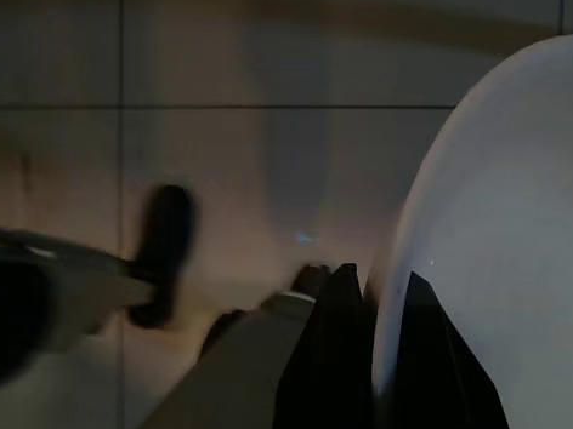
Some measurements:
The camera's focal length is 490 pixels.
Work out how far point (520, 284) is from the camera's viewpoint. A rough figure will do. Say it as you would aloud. five inches
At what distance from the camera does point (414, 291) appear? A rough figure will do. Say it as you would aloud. three inches
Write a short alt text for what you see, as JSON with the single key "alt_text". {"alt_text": "Dim, blurry view down at a tiled floor, with a large white curved-rimmed object between black gripper fingers and a person's legs and dark footwear nearby"}
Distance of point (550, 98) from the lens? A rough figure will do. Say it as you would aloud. four inches
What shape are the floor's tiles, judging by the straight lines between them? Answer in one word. Rectangular
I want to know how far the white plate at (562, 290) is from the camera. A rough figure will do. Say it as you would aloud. five inches
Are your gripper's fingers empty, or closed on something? Closed on a white rim
